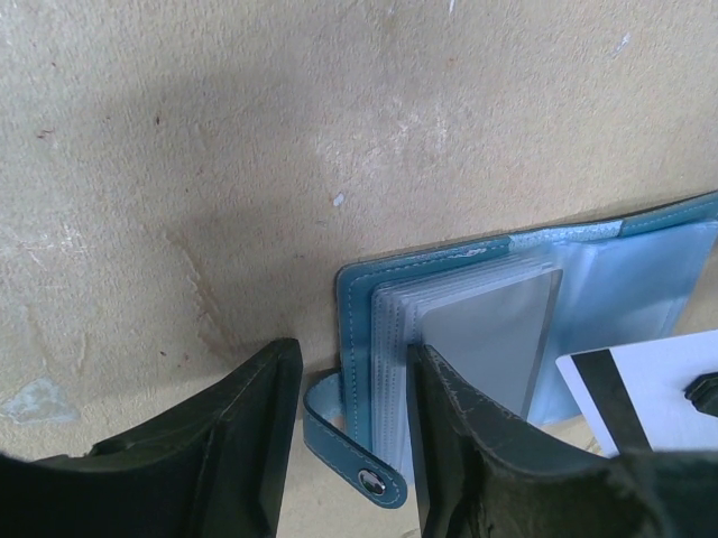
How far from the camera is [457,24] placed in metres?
0.115

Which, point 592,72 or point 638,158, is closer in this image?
point 592,72

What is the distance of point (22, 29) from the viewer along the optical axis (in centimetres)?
9.0

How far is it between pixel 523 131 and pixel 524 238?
3.6 centimetres

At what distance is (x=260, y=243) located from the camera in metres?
0.129

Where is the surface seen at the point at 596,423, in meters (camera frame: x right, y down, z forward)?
(0.095, 0.061, 0.188)

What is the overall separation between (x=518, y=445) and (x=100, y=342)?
0.356 feet

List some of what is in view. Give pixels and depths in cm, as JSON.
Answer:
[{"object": "credit card", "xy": [657, 387], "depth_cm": 16.8}]

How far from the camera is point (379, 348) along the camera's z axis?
0.505 ft

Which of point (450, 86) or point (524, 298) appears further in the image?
point (524, 298)

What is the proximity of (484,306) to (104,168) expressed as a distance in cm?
10.9

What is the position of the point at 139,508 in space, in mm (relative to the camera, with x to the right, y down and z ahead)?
(-22, 24, 48)

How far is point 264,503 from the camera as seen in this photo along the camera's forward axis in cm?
9.9

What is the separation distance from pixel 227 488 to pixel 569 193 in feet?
0.442

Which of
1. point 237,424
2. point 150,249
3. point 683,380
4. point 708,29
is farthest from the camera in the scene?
point 683,380

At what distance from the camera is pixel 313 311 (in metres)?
0.147

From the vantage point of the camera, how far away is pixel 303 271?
5.45 inches

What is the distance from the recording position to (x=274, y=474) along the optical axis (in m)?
0.108
